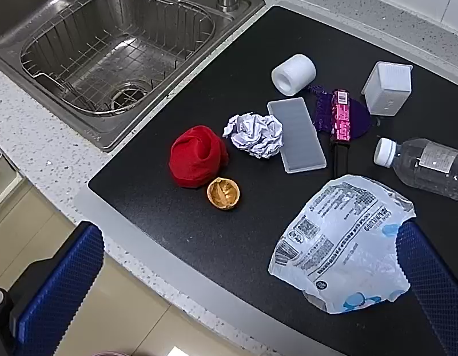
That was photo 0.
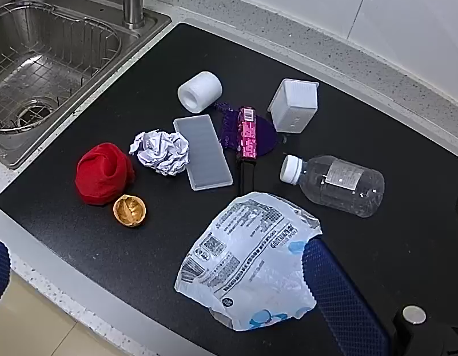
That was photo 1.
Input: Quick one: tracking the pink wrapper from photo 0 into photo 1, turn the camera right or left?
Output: left
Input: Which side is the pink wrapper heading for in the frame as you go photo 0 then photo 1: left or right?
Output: left
